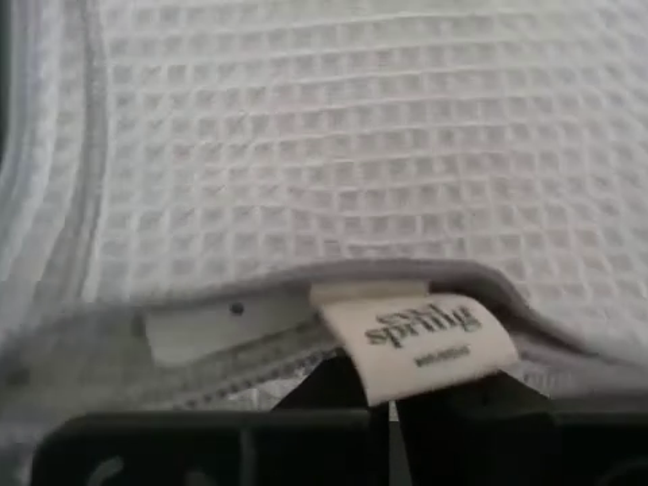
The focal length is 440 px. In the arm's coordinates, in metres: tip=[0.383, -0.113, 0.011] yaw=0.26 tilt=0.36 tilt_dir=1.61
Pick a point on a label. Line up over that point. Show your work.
Label: at (428, 343)
Where the gripper would land: (382, 316)
Error right in the picture ≈ 0.001 m
Error up in the picture ≈ 0.002 m
Picture right, in the arm's axes = (cos(yaw), sin(yaw)) = (cos(0.26), sin(0.26)) = (0.966, 0.257)
Picture up, in the arm's axes = (-sin(yaw), cos(yaw)) = (-0.257, 0.966)
Move = error right × picture right + error up × picture up = 0.001 × (0.966, 0.257) + 0.002 × (-0.257, 0.966) = (0.000, 0.002) m
Target = tip + move = (0.383, -0.113) + (0.000, 0.002) = (0.383, -0.111) m
Distance to move = √(0.000² + 0.002²) = 0.002 m
Lined up already (within 0.02 m)? 0.002 < 0.02, so yes
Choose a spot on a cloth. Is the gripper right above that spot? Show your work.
Cloth: at (515, 146)
Where the gripper would land: (382, 316)
Error right in the picture ≈ 0.041 m
Error up in the picture ≈ 0.049 m
Picture right, in the arm's axes = (cos(yaw), sin(yaw)) = (cos(0.26), sin(0.26)) = (0.966, 0.257)
Picture up, in the arm's axes = (-sin(yaw), cos(yaw)) = (-0.257, 0.966)
Move = error right × picture right + error up × picture up = 0.041 × (0.966, 0.257) + 0.049 × (-0.257, 0.966) = (0.027, 0.058) m
Target = tip + move = (0.383, -0.113) + (0.027, 0.058) = (0.410, -0.055) m
Distance to move = √(0.027² + 0.058²) = 0.064 m
Lined up (within 0.02 m)? 0.064 ≥ 0.02, so no
